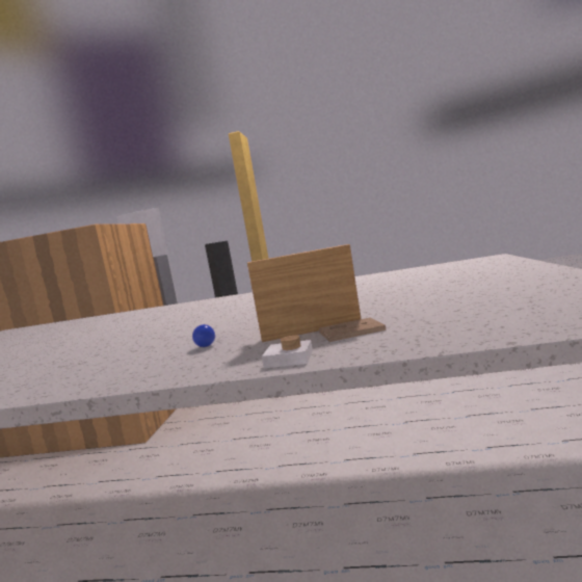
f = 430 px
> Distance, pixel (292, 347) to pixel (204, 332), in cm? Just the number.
23
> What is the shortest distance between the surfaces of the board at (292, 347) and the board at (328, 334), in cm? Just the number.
5
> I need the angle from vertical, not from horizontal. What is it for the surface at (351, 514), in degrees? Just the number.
90
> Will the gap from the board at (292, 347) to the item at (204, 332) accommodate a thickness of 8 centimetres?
Yes.
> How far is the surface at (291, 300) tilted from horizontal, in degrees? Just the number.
90
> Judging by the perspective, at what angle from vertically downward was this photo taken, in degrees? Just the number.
82
